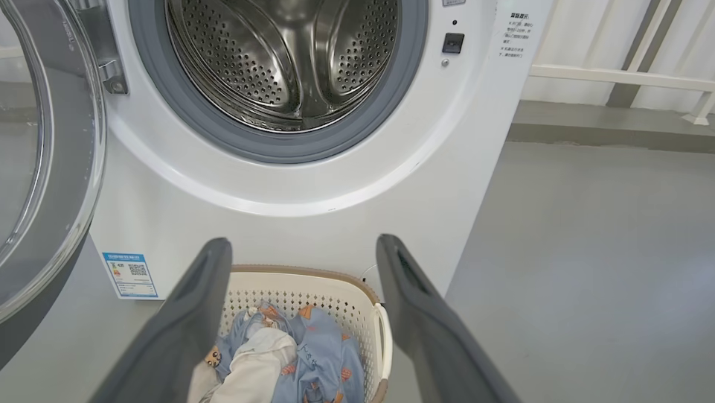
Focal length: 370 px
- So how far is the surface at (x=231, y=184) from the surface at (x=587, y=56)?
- That's roughly 54.8in.
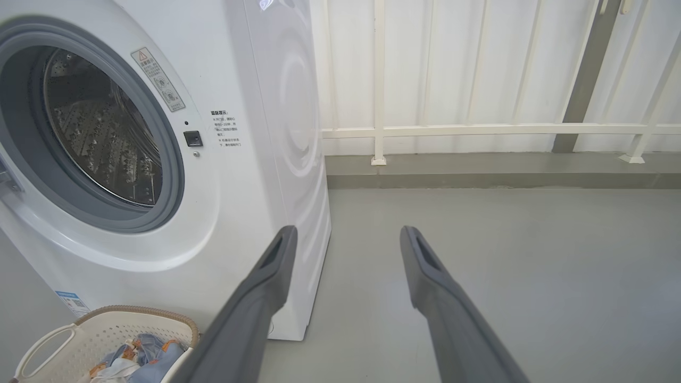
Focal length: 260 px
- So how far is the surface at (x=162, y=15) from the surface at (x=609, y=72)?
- That's roughly 56.8in.
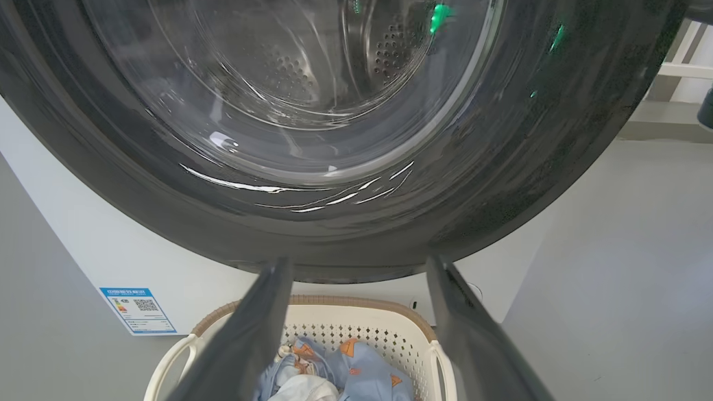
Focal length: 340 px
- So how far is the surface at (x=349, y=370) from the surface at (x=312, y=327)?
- That's roughly 2.9in.
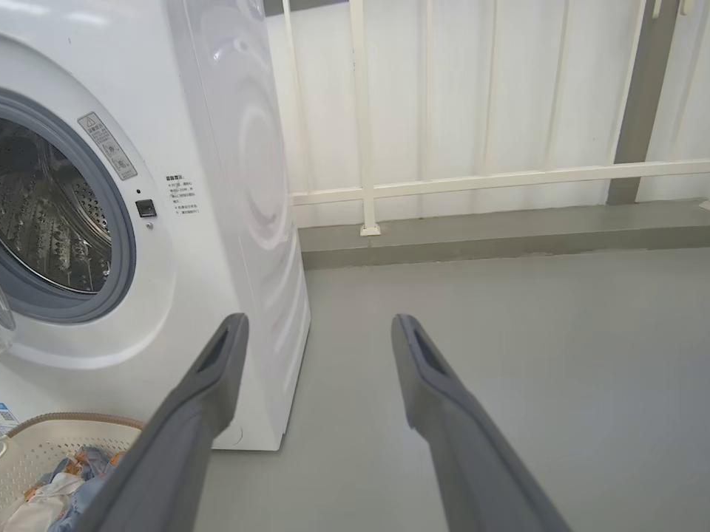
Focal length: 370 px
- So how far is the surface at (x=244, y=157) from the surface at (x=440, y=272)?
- That's roughly 32.5in.
